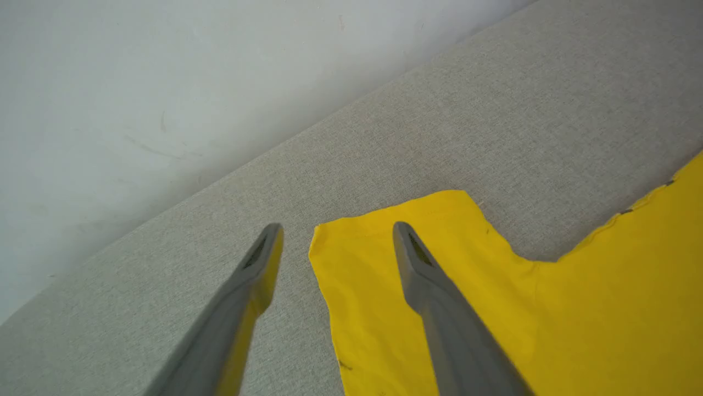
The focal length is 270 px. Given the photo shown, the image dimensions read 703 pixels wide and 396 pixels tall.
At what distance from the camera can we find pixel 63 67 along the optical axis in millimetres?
209

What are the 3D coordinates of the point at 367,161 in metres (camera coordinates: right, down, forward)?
(0.015, -0.041, 0.230)

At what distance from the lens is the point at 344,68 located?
366mm

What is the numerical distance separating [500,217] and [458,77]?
14.6cm

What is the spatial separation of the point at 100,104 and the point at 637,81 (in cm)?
49.9

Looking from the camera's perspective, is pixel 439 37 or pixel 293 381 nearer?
pixel 293 381

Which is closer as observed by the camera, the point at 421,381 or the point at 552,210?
the point at 421,381

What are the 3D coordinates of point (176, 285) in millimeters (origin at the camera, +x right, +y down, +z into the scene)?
(-138, 61, 211)

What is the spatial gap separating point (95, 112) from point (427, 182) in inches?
12.77

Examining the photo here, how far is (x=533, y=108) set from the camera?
22.5cm

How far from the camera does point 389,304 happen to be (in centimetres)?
17.8

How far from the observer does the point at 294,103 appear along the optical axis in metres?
0.376

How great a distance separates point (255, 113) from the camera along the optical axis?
358 millimetres

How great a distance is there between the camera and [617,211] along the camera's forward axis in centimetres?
18.2

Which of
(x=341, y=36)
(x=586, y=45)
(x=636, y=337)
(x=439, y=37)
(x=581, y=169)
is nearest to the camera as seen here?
(x=636, y=337)

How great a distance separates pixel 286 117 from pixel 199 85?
0.125 metres

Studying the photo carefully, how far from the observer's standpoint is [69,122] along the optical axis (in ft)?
0.816
